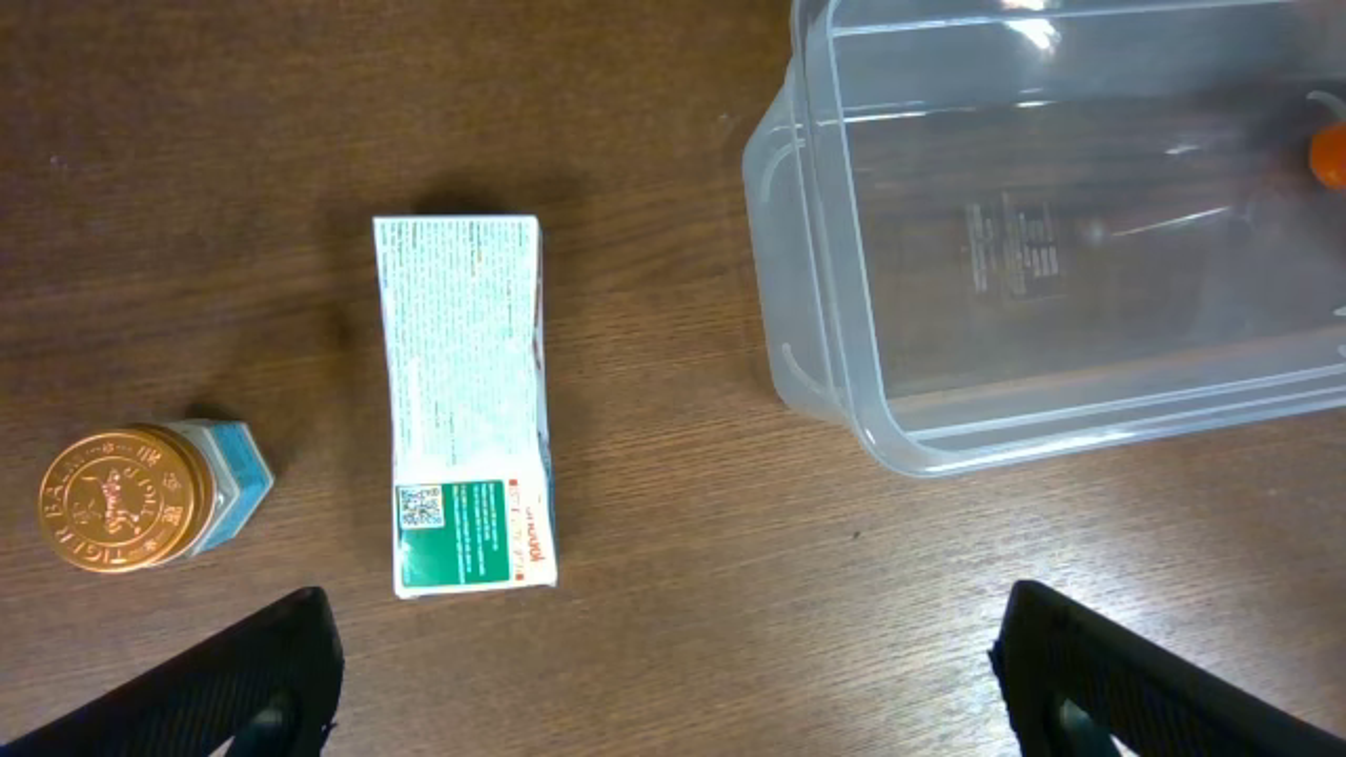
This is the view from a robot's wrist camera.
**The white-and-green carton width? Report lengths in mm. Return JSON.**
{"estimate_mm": 46}

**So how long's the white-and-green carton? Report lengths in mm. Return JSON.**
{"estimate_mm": 117}

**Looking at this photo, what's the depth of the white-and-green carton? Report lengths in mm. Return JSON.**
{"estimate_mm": 214}

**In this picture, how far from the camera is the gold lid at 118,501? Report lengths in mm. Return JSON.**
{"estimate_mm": 178}

